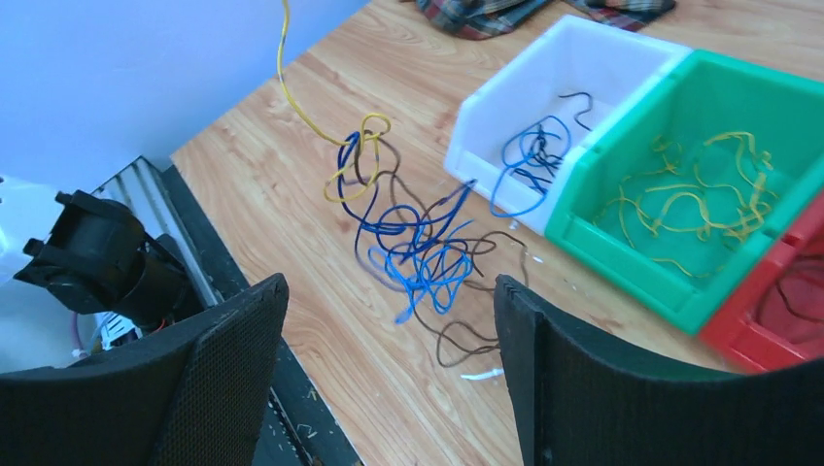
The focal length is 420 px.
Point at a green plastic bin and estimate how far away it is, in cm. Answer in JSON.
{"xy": [722, 94], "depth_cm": 31.8}
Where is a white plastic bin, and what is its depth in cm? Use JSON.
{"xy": [607, 62], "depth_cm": 38.3}
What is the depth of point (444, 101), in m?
0.500
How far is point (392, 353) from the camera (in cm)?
35.0
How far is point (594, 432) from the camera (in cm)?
7.0
